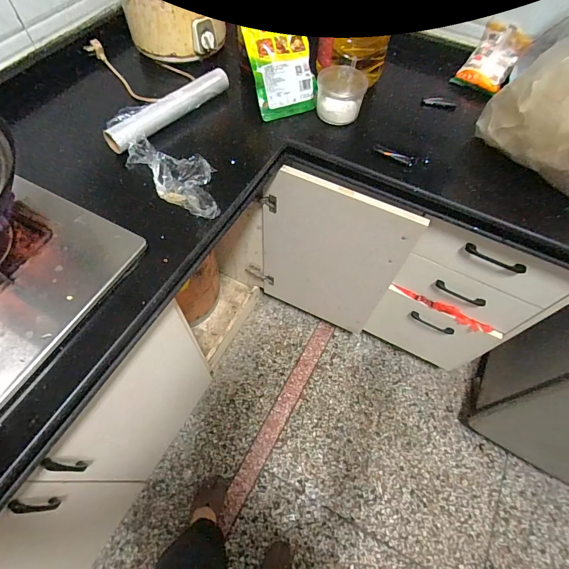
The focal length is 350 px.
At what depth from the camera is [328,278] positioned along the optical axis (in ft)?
3.543

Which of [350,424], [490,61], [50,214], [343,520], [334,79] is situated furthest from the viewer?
[350,424]

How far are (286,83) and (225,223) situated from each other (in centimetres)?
34.3

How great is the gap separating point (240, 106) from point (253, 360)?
865 millimetres

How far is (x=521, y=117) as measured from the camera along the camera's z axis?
0.622m

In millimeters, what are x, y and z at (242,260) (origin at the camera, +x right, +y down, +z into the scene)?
(-149, -86, 1233)

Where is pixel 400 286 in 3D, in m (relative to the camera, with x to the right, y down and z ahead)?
(0.325, 0.005, 0.977)

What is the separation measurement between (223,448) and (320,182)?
2.995 ft

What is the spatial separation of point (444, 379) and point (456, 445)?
229mm

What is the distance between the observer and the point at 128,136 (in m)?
0.661

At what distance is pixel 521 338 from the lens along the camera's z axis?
1023 mm

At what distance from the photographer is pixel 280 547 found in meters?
1.023

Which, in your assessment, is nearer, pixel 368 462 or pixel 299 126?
pixel 299 126

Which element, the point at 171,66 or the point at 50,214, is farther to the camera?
the point at 171,66

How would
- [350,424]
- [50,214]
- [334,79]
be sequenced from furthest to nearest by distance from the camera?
[350,424], [334,79], [50,214]

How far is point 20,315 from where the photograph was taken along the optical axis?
0.508 meters

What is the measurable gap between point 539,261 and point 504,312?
0.214 metres

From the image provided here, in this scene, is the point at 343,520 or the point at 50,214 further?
the point at 343,520

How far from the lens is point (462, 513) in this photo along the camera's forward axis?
3.593ft

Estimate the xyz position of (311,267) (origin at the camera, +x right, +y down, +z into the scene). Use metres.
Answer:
(0.082, -0.051, 1.077)

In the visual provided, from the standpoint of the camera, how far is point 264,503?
42.77 inches

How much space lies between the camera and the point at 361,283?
3.335 feet

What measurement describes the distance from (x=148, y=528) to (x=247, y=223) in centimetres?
96.0
